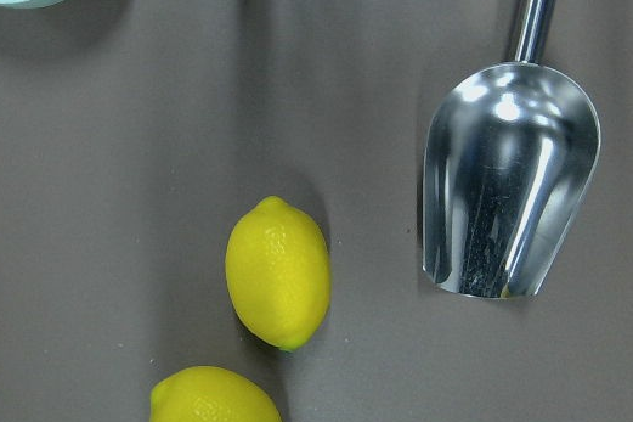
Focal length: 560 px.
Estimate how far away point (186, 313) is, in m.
0.389
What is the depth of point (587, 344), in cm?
35.8
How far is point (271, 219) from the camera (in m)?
0.335
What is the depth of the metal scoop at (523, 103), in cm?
31.7
